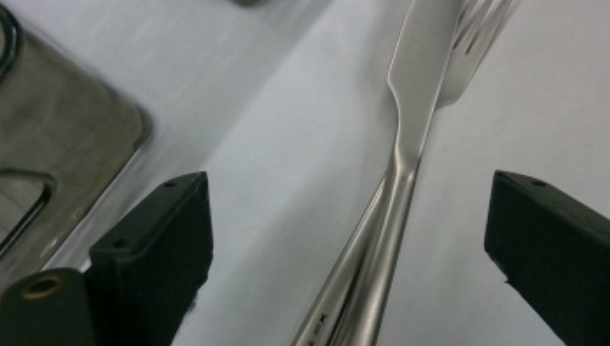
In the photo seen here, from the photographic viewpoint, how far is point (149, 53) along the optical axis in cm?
16.3

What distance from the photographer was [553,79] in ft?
0.51

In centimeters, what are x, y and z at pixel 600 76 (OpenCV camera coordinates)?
(12.5, -4.1, 15.4)

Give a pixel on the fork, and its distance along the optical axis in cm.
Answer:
(481, 9), 16.0 cm

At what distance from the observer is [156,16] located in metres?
0.17

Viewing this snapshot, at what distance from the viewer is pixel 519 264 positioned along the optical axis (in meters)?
0.08

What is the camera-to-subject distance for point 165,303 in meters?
0.07

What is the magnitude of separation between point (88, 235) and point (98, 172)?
0.03 meters

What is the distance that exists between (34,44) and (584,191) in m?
0.19

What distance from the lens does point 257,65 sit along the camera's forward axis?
6.34 inches

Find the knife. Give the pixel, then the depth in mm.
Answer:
(416,79), 141 mm

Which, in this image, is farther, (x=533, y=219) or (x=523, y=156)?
(x=523, y=156)

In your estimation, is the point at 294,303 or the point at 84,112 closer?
the point at 84,112

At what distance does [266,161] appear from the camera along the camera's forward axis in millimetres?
156

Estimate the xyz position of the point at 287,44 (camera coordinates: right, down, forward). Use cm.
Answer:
(-0.7, -5.5, 16.2)

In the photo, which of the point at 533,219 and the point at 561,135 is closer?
the point at 533,219

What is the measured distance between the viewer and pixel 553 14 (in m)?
0.16

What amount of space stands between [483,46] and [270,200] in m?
0.11

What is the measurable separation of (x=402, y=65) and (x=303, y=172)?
2.23 inches
